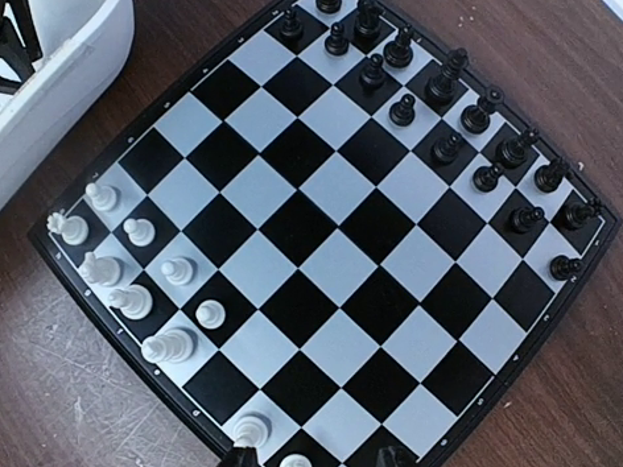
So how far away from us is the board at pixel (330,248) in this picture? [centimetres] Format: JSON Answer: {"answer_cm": 25.0}
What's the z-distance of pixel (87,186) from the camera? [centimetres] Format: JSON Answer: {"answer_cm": 25.0}
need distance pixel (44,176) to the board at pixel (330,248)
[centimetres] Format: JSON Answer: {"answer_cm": 20.4}
